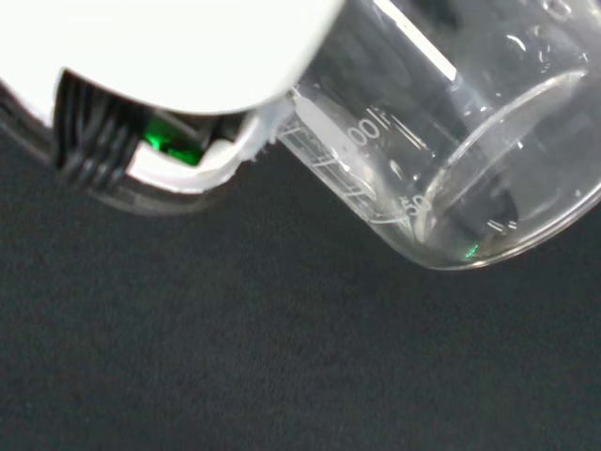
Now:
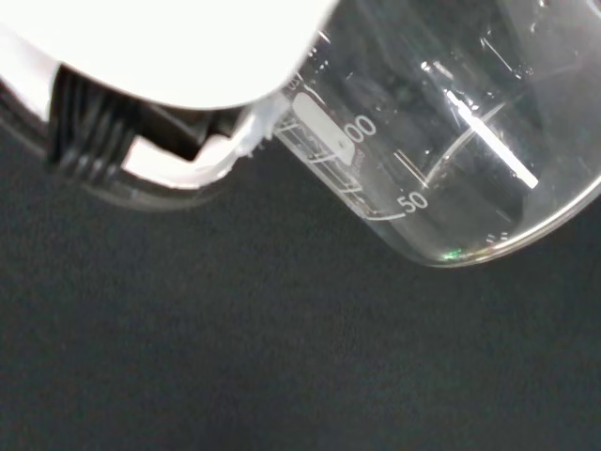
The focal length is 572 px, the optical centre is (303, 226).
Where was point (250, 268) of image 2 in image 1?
[282, 339]
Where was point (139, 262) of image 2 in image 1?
[167, 330]
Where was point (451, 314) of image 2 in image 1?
[516, 402]
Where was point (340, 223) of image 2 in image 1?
[379, 291]
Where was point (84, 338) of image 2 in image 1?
[108, 412]
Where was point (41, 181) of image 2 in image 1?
[76, 245]
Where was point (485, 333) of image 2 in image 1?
[561, 427]
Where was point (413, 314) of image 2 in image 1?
[471, 400]
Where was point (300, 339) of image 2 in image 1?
[339, 425]
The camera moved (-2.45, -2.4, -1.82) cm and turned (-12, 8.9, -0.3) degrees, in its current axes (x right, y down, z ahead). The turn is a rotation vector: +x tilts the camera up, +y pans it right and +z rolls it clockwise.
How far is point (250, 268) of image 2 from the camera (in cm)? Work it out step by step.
Match in image 1: (282, 339)
Lens distortion: small
With the camera's turn undone = (282, 339) rotated by (12, -8.9, 0.3) degrees = (192, 218)
Shift in x = 192 − 250 = -58 px
Pixels from centre = 192 − 303 = -111 px
Depth = (focal length × move right − pixels from centre × move ahead) / shift = (572 × (-2.45) − (-111) × (-1.82)) / (-58) = (-1401.4 − 202.02) / (-58) = -1603.42 / (-58) = 27.6 cm
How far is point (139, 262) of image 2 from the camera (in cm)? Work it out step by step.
Match in image 1: (167, 330)
Lens distortion: small
With the camera's turn undone = (167, 330) rotated by (12, -8.9, 0.3) degrees = (71, 210)
Shift in x = 71 − 139 = -68 px
Pixels from centre = 71 − 303 = -232 px
Depth = (focal length × move right − pixels from centre × move ahead) / shift = (572 × (-2.45) − (-232) × (-1.82)) / (-68) = (-1401.4 − 422.24) / (-68) = -1823.64 / (-68) = 26.8 cm
